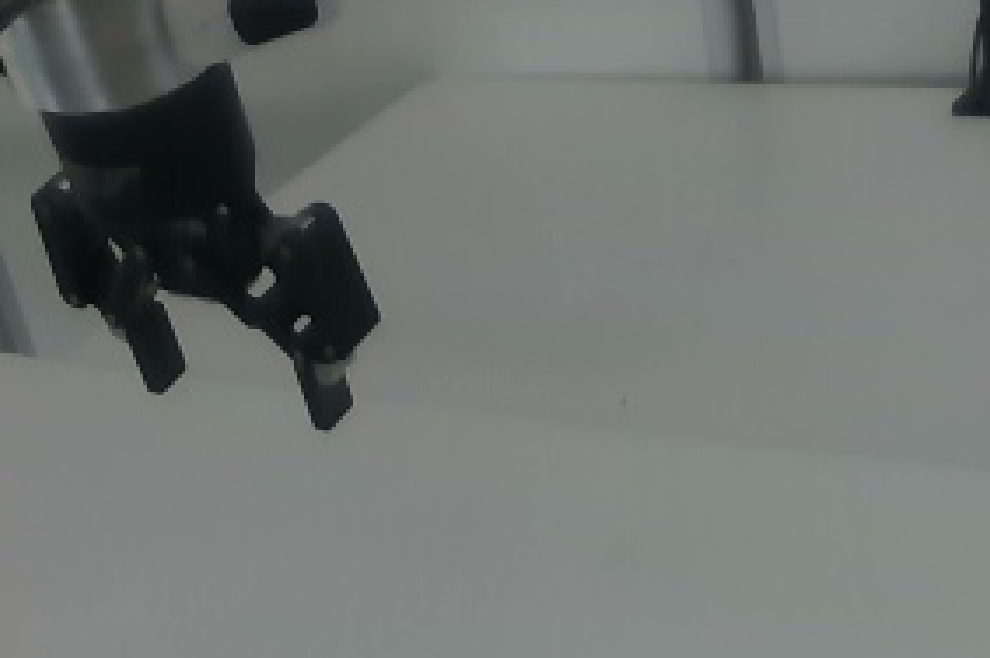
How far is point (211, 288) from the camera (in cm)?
85.7
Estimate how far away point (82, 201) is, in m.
0.829
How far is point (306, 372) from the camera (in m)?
0.874
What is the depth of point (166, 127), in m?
0.797
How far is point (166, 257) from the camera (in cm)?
86.7
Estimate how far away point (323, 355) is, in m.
0.867
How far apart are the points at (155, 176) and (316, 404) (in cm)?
12.4
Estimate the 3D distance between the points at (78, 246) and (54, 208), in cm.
2.4
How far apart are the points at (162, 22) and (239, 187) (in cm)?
8.2
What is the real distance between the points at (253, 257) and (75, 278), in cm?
10.6
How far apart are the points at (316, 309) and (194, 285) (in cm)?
6.3
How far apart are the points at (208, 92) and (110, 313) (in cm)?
14.2
